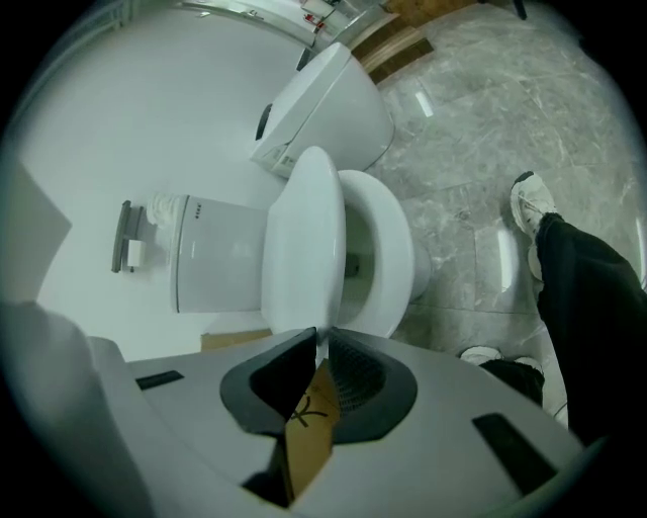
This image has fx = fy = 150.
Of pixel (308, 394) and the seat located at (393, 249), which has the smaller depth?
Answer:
The seat located at (393, 249)
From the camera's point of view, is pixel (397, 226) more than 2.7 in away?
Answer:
Yep
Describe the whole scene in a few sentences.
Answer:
This is a wide, round view of a bathroom with pale walls and a shiny grey marbled floor. A white toilet stands open near the middle, with a white bin-like container beside it. Dark gripper jaws reach in from the bottom, and the legs and shoes of people can be seen on the right.
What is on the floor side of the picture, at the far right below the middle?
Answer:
It is a person's leg in dark trousers.
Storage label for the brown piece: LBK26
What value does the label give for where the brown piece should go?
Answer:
The label gives LBK26.
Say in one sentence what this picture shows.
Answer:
A gripper holds a brown piece that looks like cardboard in a bathroom, with a white toilet in front of it and people standing nearby.
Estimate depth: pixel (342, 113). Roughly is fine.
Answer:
17 in
